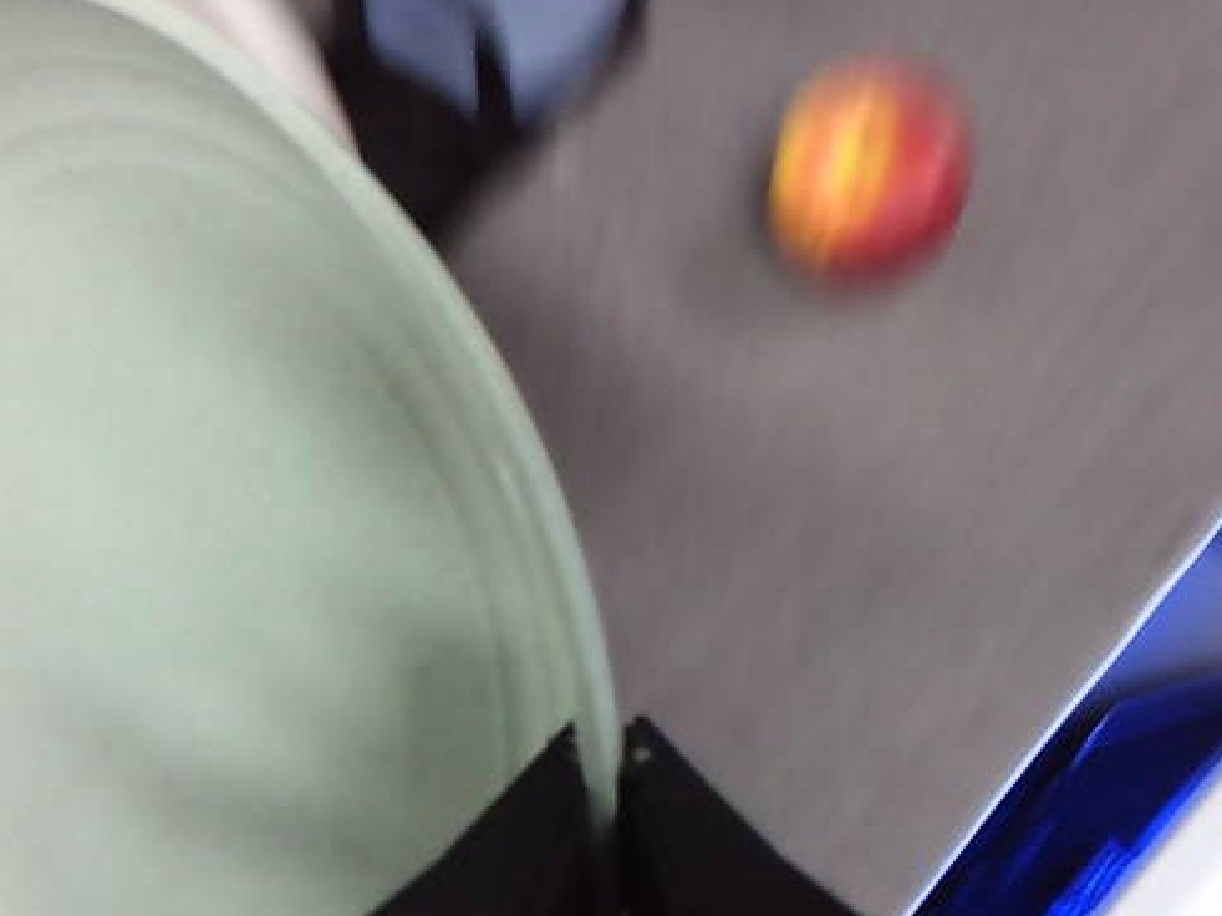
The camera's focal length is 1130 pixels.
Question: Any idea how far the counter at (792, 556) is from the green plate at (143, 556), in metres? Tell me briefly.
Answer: Somewhere around 0.30 m.

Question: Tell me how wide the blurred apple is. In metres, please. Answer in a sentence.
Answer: That'd be about 0.08 m.

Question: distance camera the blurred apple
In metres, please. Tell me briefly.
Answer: Somewhere near 0.44 m.

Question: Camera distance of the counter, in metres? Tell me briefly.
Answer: Roughly 0.44 m.

